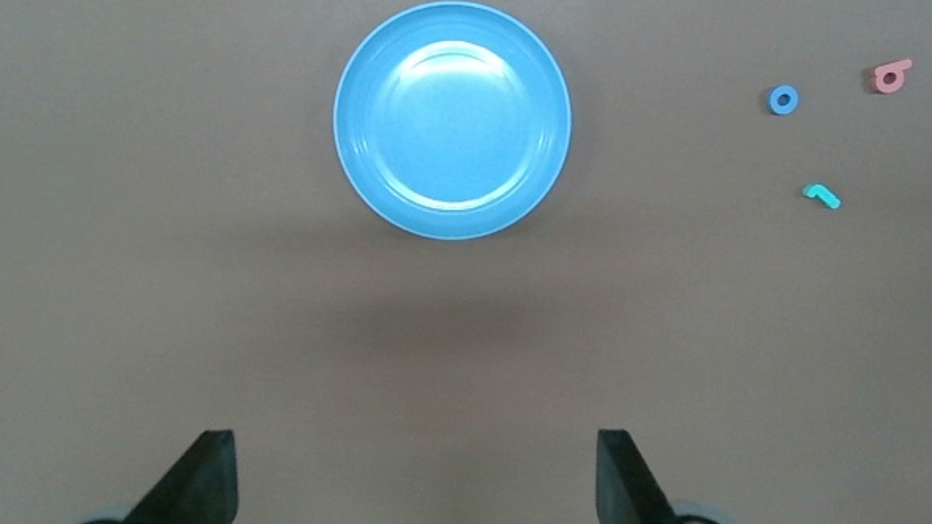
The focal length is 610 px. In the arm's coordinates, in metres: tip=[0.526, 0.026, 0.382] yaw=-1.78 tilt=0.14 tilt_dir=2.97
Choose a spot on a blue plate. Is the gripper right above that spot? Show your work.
Blue plate: pixel (452, 120)
Spot straight below the gripper: (441, 184)
Error right in the picture ~ 0.011 m
Error up in the picture ~ 0.054 m
Picture right, in the arm's axes = (cos(yaw), sin(yaw)) = (cos(-1.78), sin(-1.78)) = (-0.208, -0.978)
Picture up, in the arm's axes = (-sin(yaw), cos(yaw)) = (0.978, -0.208)
Move = error right * picture right + error up * picture up = 0.011 * (-0.208, -0.978) + 0.054 * (0.978, -0.208) = (0.051, -0.022) m
New position = tip + move = (0.526, 0.026) + (0.051, -0.022) = (0.577, 0.004) m
Distance to move = sqrt(0.051**2 + (-0.022)**2) = 0.056 m
Lined up (within 0.02 m)? 0.056 >= 0.02, so no
